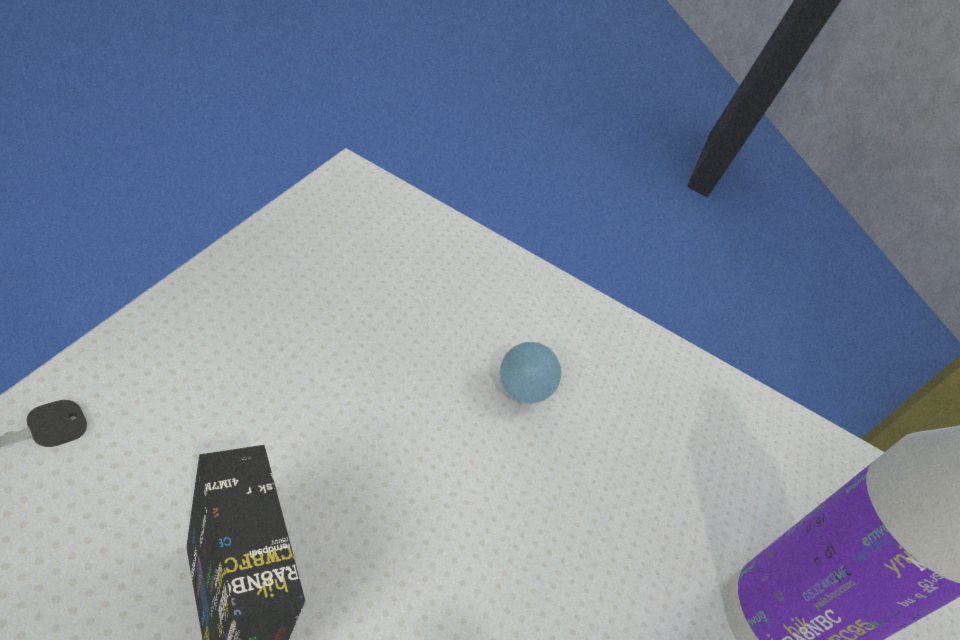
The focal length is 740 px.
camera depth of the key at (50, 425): 364 mm
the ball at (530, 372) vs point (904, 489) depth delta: 131 mm
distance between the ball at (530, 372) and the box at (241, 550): 226 mm
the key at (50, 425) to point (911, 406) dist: 1503 mm
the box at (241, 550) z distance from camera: 273 mm
